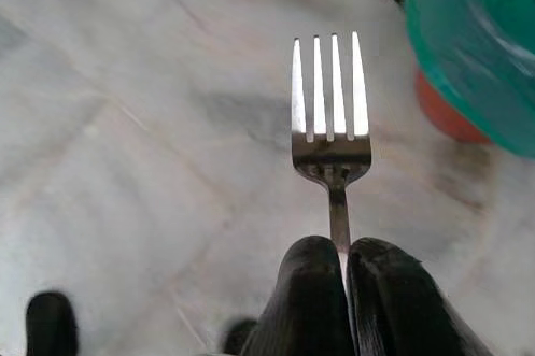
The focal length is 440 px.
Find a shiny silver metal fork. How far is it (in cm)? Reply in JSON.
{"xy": [334, 164], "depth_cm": 12.0}
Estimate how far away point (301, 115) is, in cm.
12.1
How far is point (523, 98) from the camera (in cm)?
43.7
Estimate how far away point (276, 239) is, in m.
0.657
